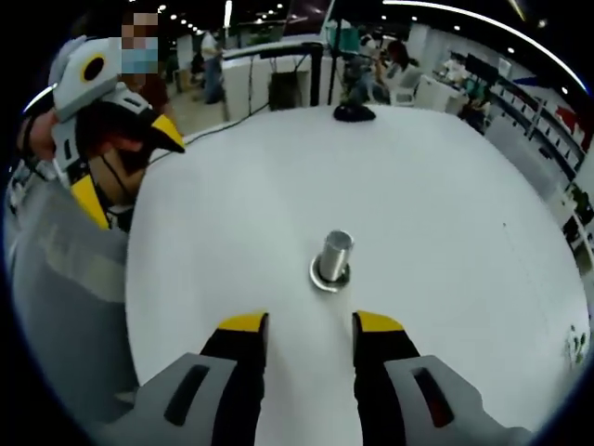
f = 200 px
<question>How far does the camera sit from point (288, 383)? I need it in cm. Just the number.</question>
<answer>12.3</answer>
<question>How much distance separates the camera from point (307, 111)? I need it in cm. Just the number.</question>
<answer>41.9</answer>
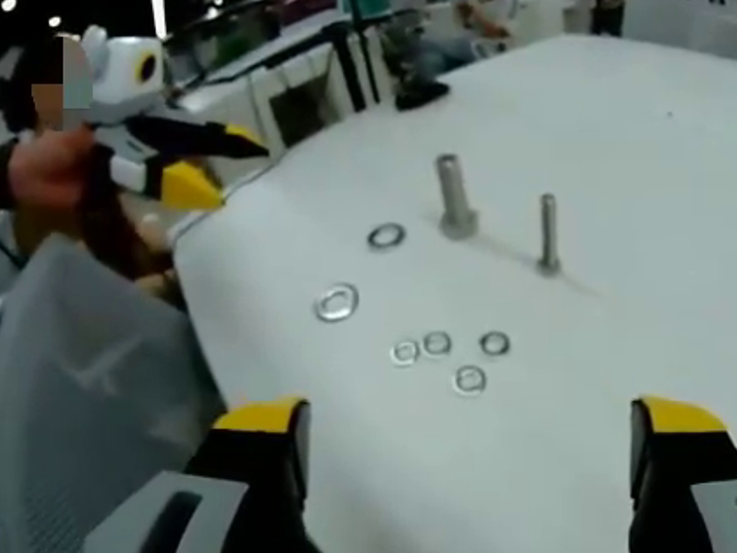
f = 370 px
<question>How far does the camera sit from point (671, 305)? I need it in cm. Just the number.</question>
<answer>17.9</answer>
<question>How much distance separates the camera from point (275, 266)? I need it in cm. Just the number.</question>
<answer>35.4</answer>
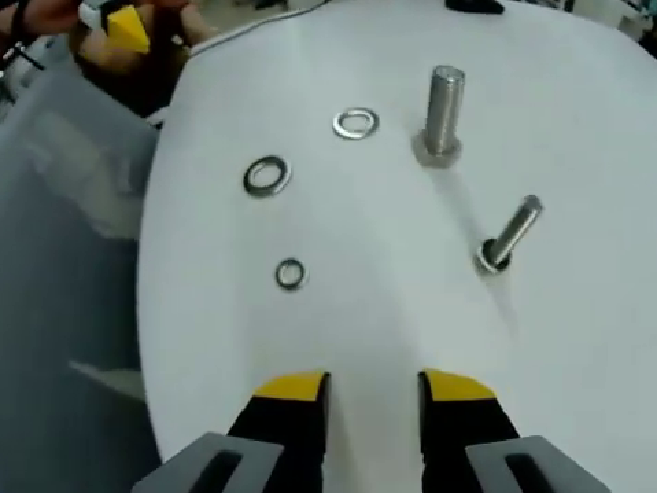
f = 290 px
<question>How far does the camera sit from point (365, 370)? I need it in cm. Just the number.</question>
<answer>13.6</answer>
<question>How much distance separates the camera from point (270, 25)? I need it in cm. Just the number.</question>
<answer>35.4</answer>
